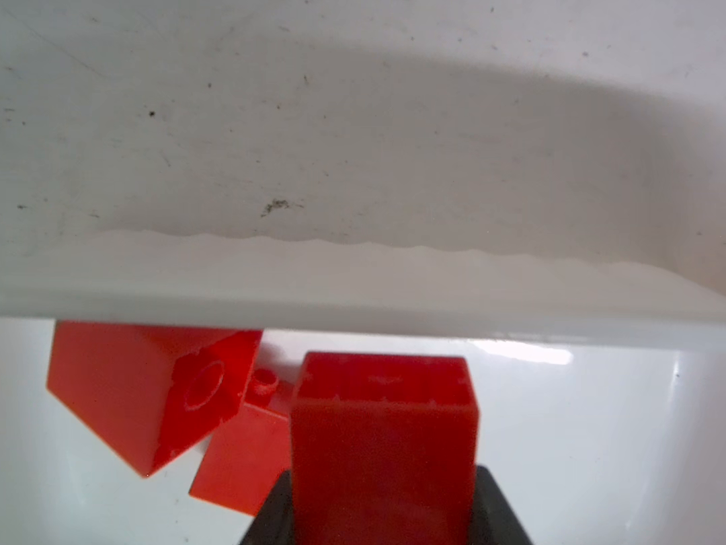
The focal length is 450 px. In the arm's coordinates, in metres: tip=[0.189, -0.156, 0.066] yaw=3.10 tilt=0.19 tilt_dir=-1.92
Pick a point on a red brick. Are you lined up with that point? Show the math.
Red brick: pixel (380, 417)
Where the gripper would land: (380, 497)
Error right in the image ≈ 0.000 m
Error up in the image ≈ 0.025 m
Image right, in the arm's axes = (cos(yaw), sin(yaw)) = (cos(3.10), sin(3.10)) = (-0.999, 0.042)
Image up, in the arm's axes = (-sin(yaw), cos(yaw)) = (-0.042, -0.999)
Move = error right * image right + error up * image up = 0.000 * (-0.999, 0.042) + 0.025 * (-0.042, -0.999) = (-0.001, -0.025) m
New position = tip + move = (0.189, -0.156) + (-0.001, -0.025) = (0.188, -0.181) m
Distance to move = sqrt((-0.001)^2 + (-0.025)^2) = 0.025 m
Lined up (within 0.02 m)? 0.025 >= 0.02, so no
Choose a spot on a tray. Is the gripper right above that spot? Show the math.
Tray: pixel (585, 326)
Where the gripper would land: (380, 497)
Error right in the image ≈ 0.035 m
Error up in the image ≈ 0.039 m
Image right, in the arm's axes = (cos(yaw), sin(yaw)) = (cos(3.10), sin(3.10)) = (-0.999, 0.042)
Image up, in the arm's axes = (-sin(yaw), cos(yaw)) = (-0.042, -0.999)
Move = error right * image right + error up * image up = 0.035 * (-0.999, 0.042) + 0.039 * (-0.042, -0.999) = (-0.037, -0.037) m
New position = tip + move = (0.189, -0.156) + (-0.037, -0.037) = (0.152, -0.193) m
Distance to move = sqrt((-0.037)^2 + (-0.037)^2) = 0.052 m
Lined up (within 0.02 m)? 0.052 >= 0.02, so no
